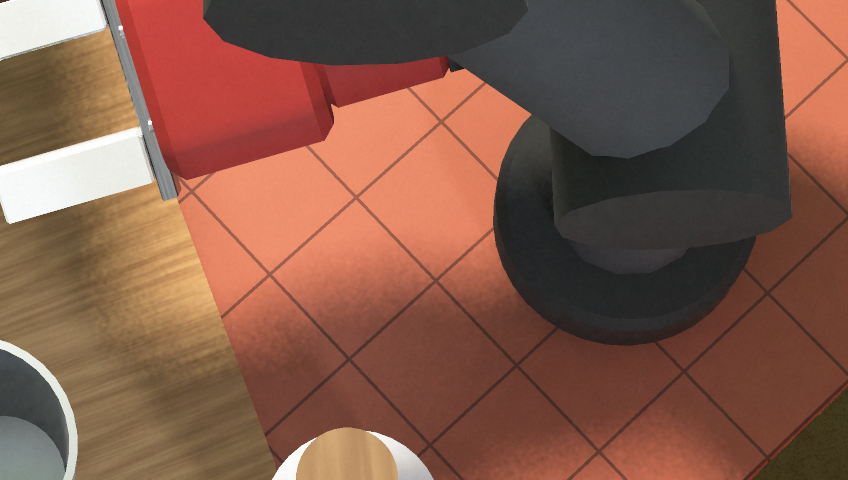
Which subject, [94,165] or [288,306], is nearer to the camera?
[94,165]

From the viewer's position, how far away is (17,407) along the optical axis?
90.9 centimetres

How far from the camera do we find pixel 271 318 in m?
0.94

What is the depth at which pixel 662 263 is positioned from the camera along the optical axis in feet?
2.96

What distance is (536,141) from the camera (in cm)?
92.1

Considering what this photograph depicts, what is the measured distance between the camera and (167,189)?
2.725ft

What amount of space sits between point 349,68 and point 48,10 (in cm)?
10.6

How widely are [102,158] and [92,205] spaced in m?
0.13

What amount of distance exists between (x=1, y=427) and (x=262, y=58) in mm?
209

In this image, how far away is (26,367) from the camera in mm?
852

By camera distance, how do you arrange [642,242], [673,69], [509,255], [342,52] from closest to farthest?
[342,52] < [673,69] < [642,242] < [509,255]

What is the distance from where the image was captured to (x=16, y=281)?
3.083ft

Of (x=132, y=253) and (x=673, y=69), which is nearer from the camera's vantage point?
(x=673, y=69)

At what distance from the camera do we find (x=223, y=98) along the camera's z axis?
807 mm

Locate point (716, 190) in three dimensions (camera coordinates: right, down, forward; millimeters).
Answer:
(92, -16, 744)

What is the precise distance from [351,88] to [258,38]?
23.0cm

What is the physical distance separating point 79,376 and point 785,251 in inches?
11.26

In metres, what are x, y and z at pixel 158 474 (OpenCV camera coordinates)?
(-0.104, 0.092, 0.921)

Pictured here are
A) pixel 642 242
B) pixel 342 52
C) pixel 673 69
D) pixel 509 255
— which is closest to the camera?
pixel 342 52

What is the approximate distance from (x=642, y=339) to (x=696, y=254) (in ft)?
0.13

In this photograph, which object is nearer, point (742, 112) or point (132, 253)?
point (742, 112)

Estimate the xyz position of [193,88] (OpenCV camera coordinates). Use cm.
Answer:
(-7.9, -5.2, 80.6)

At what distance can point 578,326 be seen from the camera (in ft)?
3.01
